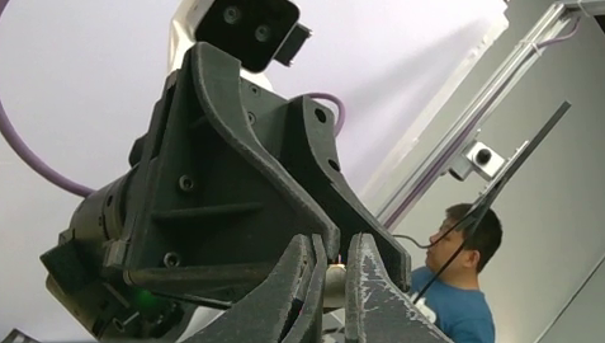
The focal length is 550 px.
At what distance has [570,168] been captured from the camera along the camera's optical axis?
2.967 m

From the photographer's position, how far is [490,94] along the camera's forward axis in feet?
2.784

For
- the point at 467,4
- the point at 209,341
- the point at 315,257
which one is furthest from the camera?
the point at 467,4

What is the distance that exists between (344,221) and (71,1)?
625mm

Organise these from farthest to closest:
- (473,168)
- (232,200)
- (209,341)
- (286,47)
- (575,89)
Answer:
(575,89) > (473,168) > (286,47) > (232,200) > (209,341)

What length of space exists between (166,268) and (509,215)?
9.746ft

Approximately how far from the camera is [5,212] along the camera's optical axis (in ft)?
2.404

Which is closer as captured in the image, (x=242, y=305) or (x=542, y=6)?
(x=242, y=305)

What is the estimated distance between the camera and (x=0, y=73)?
27.42 inches

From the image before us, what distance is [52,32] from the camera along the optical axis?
702 millimetres

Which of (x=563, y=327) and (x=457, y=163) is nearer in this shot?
(x=457, y=163)

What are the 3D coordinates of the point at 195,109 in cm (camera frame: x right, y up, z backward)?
(-4.2, 2.5, -22.7)

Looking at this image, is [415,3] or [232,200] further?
[415,3]

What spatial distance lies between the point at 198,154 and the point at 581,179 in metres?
3.256

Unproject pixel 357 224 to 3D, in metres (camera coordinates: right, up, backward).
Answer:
(0.020, -0.019, -0.196)

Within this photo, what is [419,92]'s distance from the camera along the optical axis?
3.036ft

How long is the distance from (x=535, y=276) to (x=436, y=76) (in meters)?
2.529

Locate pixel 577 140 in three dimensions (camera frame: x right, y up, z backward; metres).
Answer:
(1.571, 0.176, -2.941)

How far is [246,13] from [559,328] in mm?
3394

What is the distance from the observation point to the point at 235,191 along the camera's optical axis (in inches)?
7.80

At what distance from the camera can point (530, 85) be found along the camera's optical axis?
2763mm

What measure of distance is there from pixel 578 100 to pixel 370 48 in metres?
2.481

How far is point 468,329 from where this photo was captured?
5.273 feet
